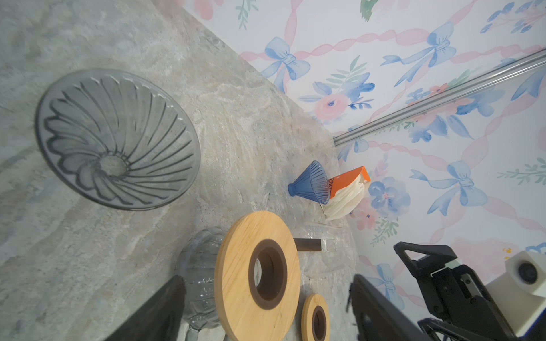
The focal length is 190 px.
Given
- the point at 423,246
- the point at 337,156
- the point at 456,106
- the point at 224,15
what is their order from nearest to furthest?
the point at 423,246 → the point at 224,15 → the point at 456,106 → the point at 337,156

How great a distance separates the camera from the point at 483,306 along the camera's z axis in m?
0.232

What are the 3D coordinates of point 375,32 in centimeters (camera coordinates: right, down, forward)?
(24.2, -30.5, 46.9)

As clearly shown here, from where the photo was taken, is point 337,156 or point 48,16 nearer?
point 48,16

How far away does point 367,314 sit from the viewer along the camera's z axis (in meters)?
0.079

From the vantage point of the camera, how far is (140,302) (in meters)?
0.191

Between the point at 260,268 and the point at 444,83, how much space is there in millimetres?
834

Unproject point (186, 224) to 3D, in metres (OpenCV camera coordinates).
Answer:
(-0.115, 0.068, 0.252)

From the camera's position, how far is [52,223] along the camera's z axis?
0.159 metres

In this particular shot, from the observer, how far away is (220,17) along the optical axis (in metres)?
0.387

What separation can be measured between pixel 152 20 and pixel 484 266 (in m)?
0.987

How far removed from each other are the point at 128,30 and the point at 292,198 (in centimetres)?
40.9

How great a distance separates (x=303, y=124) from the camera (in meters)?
0.652

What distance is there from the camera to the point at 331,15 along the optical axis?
41.8 cm

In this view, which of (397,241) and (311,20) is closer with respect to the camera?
(311,20)

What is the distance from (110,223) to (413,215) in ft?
2.807

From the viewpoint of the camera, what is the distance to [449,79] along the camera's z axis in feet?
2.131

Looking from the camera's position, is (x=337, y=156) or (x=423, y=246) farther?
(x=337, y=156)

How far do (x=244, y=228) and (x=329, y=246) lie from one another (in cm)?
45.3

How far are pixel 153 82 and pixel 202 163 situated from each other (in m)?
0.125

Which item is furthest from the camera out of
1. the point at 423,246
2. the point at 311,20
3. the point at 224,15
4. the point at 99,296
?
the point at 311,20

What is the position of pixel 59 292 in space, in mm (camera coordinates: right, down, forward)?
(-177, 94, 152)

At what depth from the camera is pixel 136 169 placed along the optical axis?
20.2 centimetres
